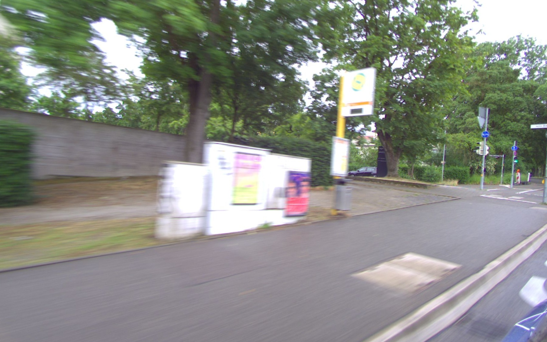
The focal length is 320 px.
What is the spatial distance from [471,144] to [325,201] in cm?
3223

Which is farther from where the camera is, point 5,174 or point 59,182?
point 59,182

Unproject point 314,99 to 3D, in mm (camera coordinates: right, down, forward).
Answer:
(1827, -3074, 14322)

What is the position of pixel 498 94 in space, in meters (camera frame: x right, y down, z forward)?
(25.66, -8.43, 36.65)

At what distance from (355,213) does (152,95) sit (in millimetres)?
21501

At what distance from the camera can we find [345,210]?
8118 millimetres

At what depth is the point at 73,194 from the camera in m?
8.07

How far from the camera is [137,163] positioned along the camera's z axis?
37.5 feet

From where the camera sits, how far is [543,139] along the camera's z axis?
40.1m

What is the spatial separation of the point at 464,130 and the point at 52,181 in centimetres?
3699

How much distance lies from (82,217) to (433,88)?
17794 millimetres

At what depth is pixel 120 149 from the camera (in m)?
11.0

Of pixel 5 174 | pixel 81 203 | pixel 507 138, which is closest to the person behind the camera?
pixel 5 174

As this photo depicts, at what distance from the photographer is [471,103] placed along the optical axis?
40373 millimetres

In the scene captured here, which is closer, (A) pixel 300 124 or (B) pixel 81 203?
(B) pixel 81 203

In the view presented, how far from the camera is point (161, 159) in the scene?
39.3 feet

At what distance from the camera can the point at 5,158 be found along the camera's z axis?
21.1ft

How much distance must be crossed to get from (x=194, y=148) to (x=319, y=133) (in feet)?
19.2

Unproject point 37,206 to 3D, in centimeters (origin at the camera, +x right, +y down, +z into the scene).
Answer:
(-503, 72, 675)

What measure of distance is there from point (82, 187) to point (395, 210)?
8776mm

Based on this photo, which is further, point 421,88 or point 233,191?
point 421,88

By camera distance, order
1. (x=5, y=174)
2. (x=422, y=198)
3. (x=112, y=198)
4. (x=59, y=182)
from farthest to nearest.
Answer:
(x=422, y=198)
(x=59, y=182)
(x=112, y=198)
(x=5, y=174)

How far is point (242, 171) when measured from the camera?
5.67m
